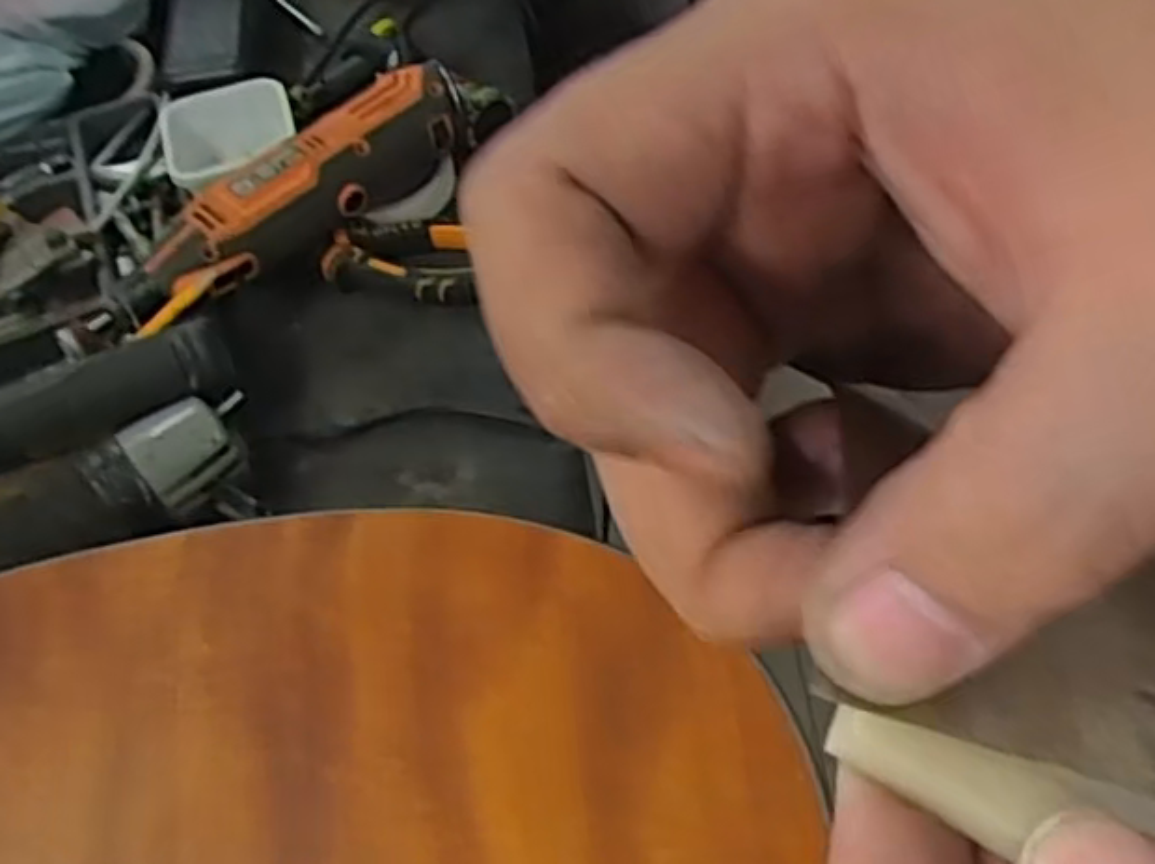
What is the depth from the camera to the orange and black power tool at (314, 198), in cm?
62.5
